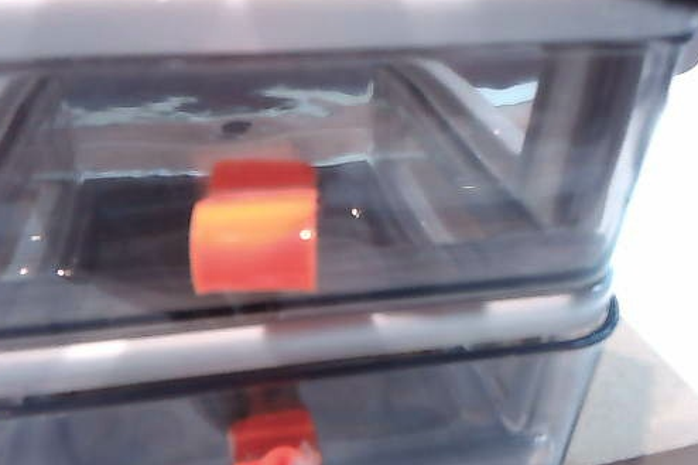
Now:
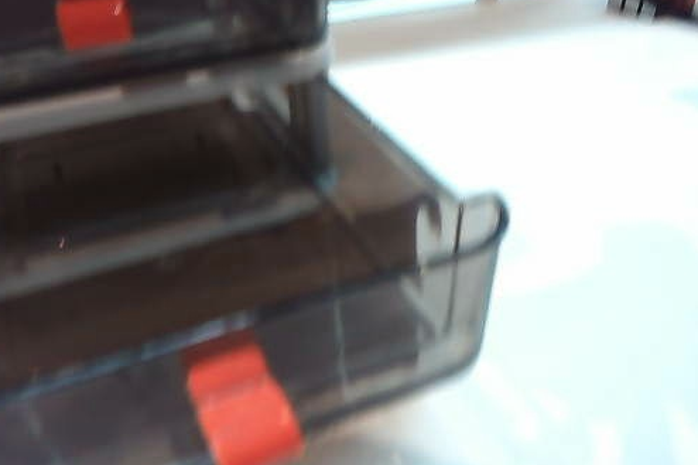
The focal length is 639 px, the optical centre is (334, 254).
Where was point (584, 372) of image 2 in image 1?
out of view
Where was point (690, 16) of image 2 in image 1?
out of view
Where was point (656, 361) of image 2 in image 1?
out of view
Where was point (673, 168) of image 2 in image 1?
out of view
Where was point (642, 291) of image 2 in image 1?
out of view
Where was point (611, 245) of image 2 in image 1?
out of view
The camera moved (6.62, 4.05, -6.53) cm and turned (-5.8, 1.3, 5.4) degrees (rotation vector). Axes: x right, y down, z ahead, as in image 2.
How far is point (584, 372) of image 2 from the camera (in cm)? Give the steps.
Match in image 1: out of view, so can't triangulate
Depth by eye: about 27.7 cm
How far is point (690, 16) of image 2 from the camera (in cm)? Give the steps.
Match in image 1: out of view, so can't triangulate
Depth by eye: about 62.6 cm
